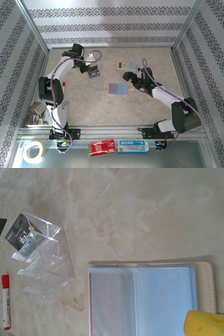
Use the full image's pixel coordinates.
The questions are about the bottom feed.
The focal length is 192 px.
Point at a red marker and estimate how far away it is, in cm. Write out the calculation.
Position in the image: (5, 299)
Edge pixels: (5, 274), (7, 329)
Apparent size = sqrt((7 - 5)^2 + (329 - 274)^2) = 55 px
Real size: about 14.6 cm
Depth = focal length * real size / apparent size = 192 * 14.6 / 55 = 51.0 cm
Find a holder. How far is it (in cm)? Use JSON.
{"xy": [162, 309], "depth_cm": 17.7}
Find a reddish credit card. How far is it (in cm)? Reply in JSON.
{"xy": [108, 306], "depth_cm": 23.1}
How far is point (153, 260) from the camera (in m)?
0.198
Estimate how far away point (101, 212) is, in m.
0.260
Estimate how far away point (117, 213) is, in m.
0.238
